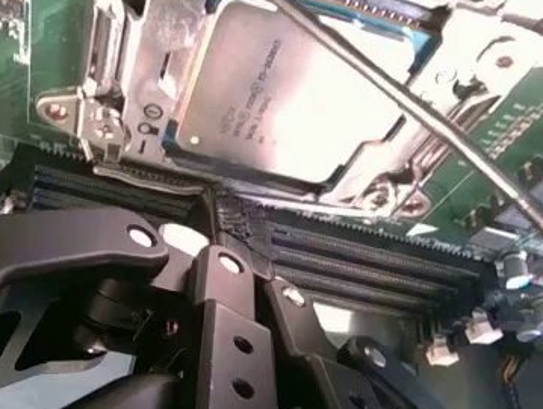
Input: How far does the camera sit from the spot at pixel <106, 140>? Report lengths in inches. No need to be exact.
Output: Approximately 5 inches
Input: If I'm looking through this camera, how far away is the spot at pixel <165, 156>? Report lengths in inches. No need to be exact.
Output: Approximately 6 inches
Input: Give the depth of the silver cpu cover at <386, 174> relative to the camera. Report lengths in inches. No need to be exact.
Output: Approximately 6 inches
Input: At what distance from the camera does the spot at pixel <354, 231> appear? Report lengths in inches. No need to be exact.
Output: Approximately 7 inches
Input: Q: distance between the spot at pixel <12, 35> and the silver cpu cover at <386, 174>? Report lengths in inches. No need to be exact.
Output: Approximately 4 inches
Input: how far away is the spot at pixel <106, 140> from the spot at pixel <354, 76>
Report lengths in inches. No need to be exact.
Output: Approximately 2 inches
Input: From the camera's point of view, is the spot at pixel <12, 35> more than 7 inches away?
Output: No
